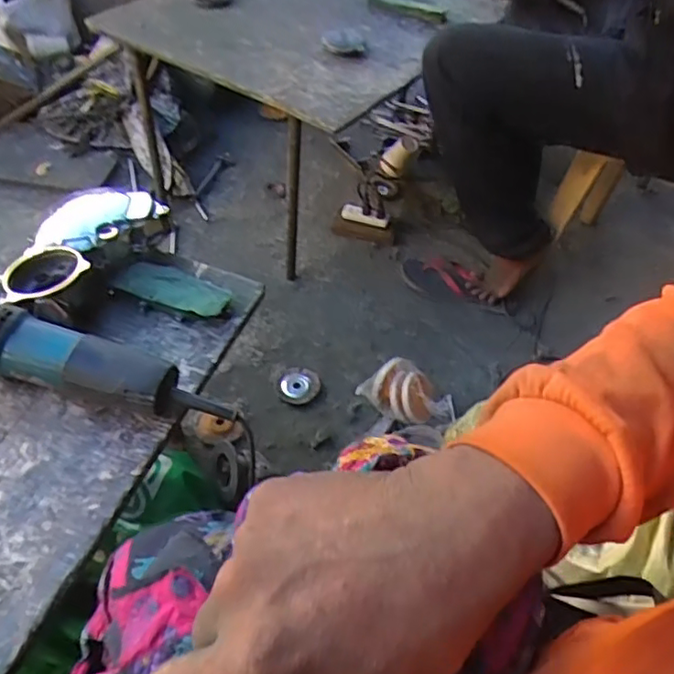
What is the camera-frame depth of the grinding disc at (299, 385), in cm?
115.3
